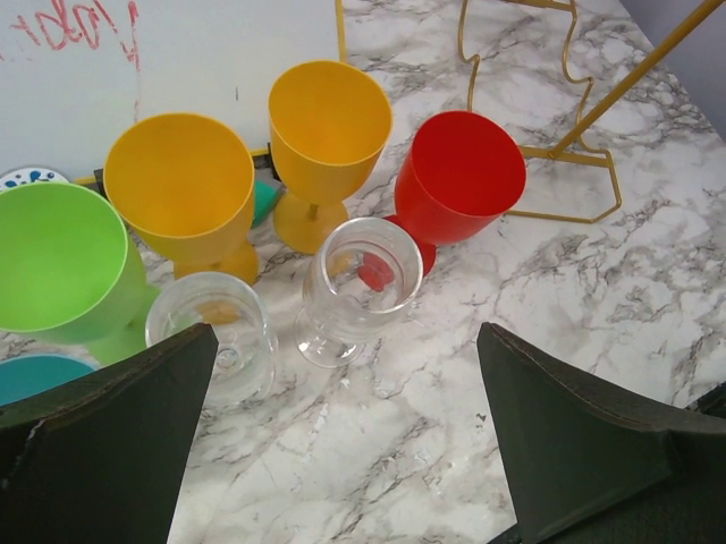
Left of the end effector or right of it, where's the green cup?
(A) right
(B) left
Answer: (B)
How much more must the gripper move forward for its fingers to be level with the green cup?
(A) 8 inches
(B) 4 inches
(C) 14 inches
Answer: (B)
